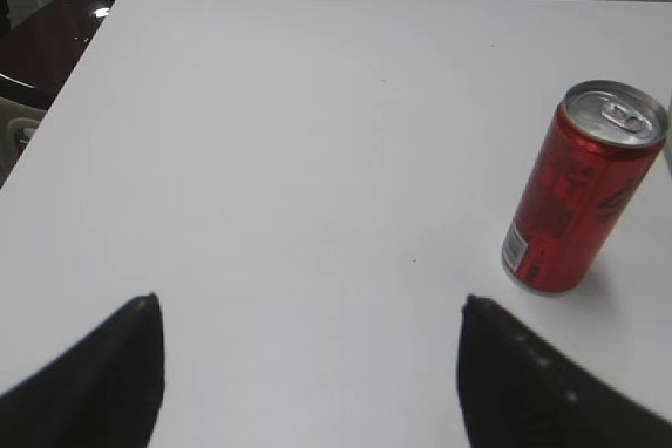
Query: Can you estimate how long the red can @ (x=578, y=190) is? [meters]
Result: roughly 0.142 m
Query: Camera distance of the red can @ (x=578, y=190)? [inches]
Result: roughly 13.0 in
